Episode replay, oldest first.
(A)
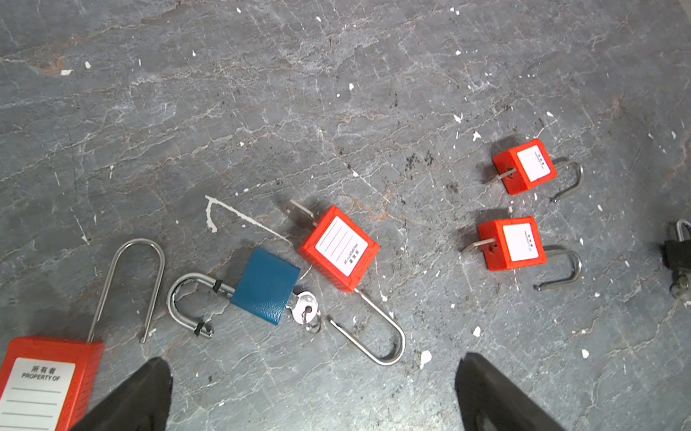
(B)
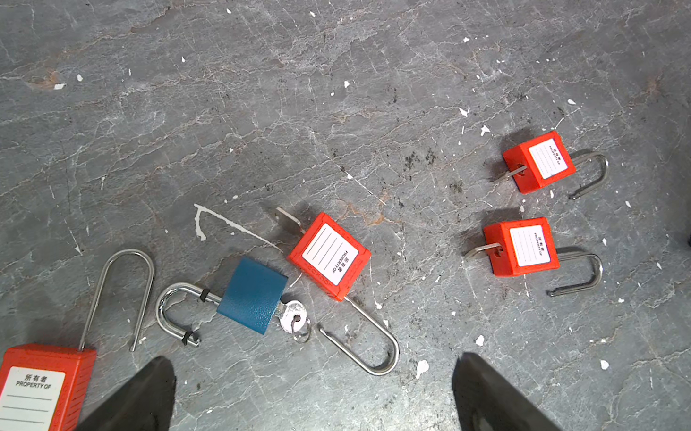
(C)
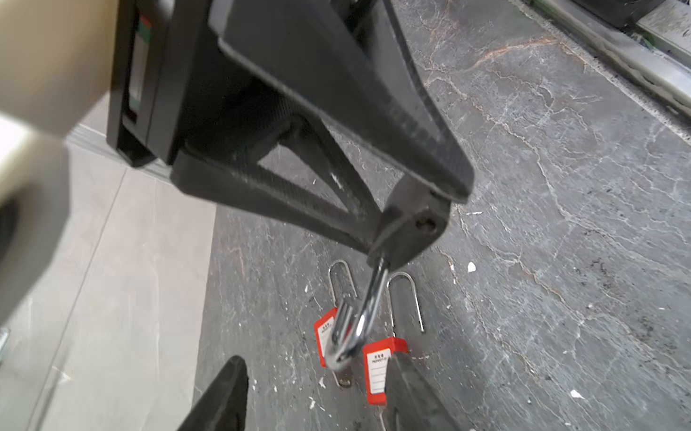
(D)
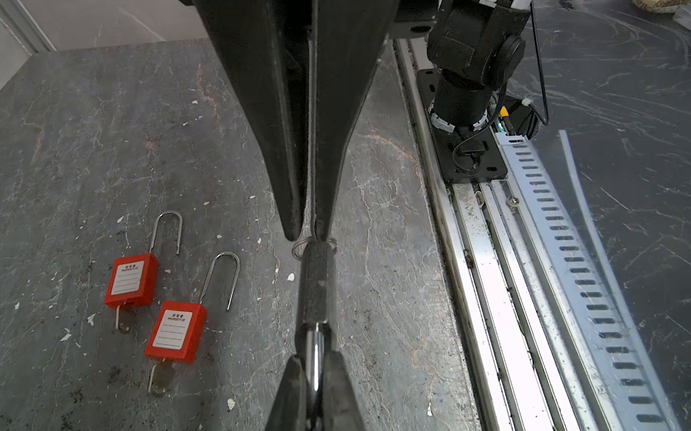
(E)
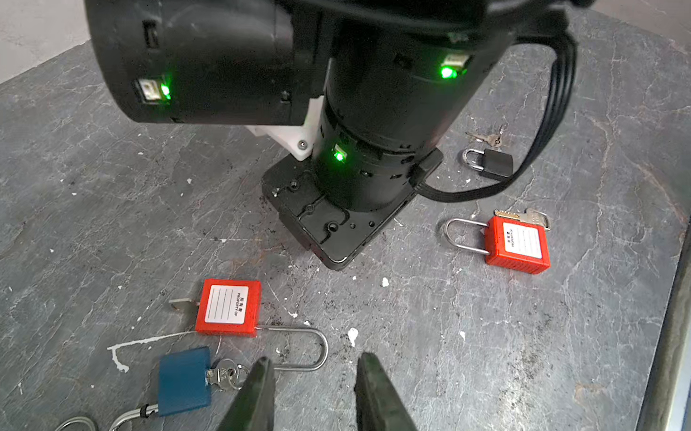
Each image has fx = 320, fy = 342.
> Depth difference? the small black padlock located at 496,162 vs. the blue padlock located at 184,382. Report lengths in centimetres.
12.9 cm
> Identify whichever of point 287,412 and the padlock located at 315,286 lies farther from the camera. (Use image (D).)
The padlock located at 315,286
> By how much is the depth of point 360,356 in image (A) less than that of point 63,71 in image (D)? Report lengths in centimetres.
29.5 cm
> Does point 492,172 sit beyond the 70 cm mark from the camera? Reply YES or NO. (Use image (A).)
NO
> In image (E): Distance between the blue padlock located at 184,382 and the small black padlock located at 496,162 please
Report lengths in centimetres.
34.6 cm
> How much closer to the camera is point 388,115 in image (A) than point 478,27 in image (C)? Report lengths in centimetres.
7.3 cm
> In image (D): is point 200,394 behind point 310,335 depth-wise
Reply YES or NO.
YES
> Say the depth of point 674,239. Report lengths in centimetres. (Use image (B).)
33.5 cm
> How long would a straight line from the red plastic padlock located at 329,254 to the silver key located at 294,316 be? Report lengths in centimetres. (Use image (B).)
4.5 cm
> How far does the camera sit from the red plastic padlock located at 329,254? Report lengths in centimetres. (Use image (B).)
21.6 cm
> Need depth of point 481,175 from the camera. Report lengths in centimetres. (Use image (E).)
35.4 cm
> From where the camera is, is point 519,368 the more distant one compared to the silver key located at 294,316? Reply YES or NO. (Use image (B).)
YES
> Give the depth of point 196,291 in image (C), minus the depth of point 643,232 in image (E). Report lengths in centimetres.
35.1 cm
